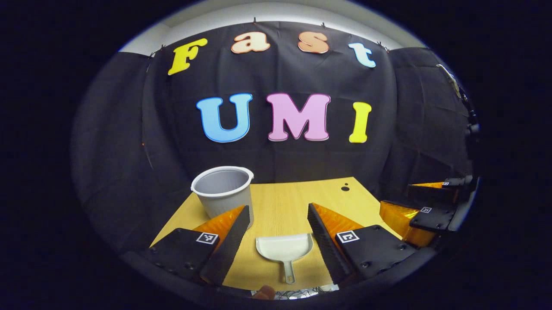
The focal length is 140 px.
range to the point at 202,248 ... 0.056 m
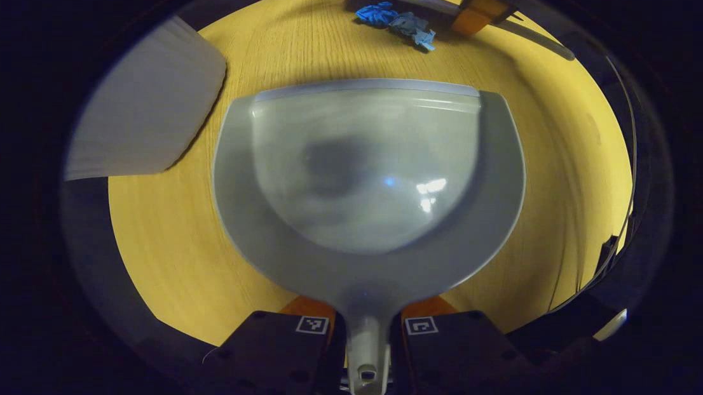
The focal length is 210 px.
range to the grey dustpan at 367,180 ... 0.138 m
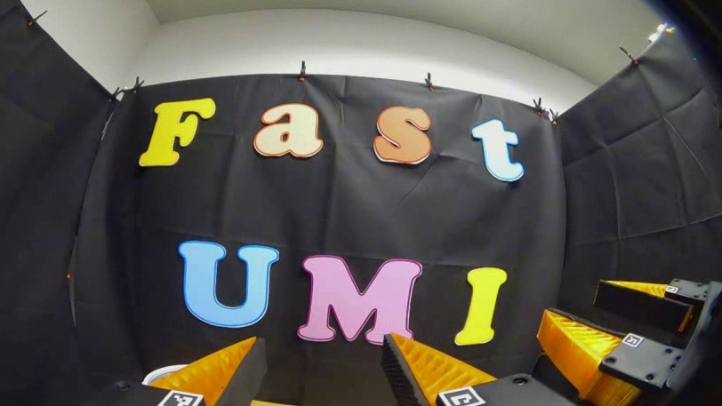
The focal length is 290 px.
range to the point at 263,266 ... 0.813 m
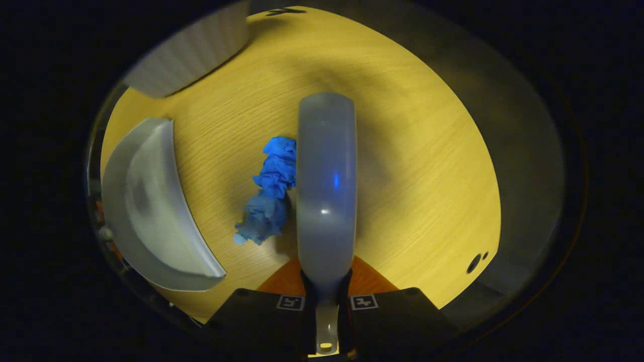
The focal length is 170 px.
range to the broom at 326,181 ... 0.086 m
